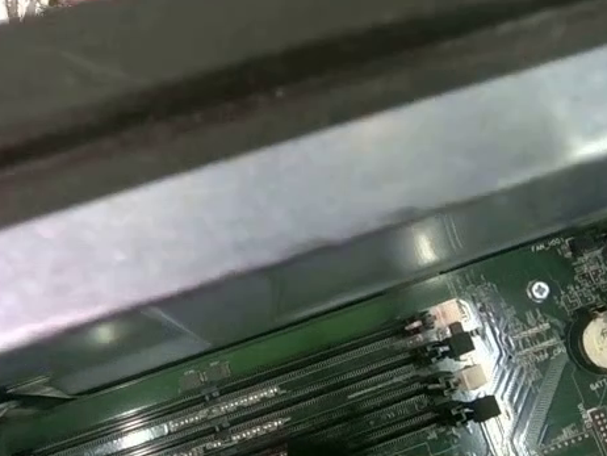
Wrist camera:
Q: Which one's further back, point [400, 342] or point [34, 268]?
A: Point [400, 342]
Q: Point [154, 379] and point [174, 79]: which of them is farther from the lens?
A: Point [154, 379]
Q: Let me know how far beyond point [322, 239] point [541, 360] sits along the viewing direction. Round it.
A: Roughly 15 centimetres
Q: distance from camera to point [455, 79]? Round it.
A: Roughly 3 centimetres
